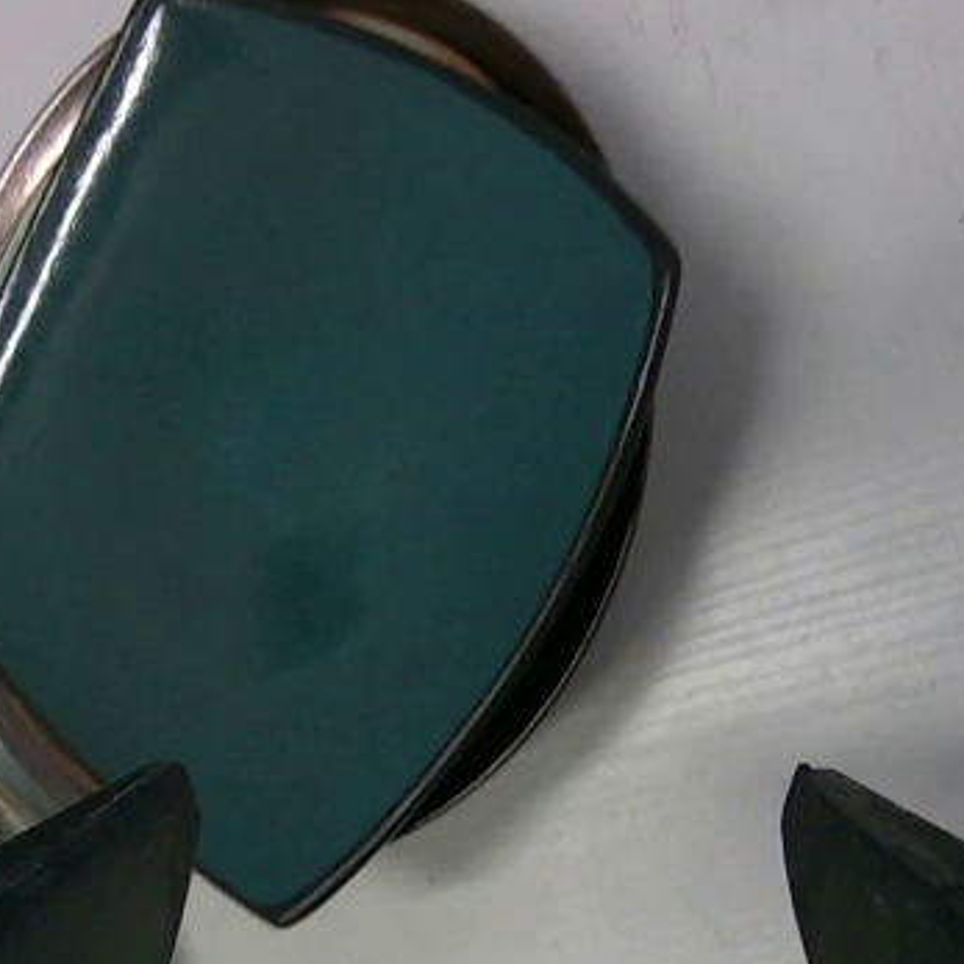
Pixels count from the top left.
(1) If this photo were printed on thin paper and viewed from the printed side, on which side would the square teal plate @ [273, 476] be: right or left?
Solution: left
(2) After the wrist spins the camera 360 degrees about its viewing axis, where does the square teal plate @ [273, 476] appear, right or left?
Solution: left
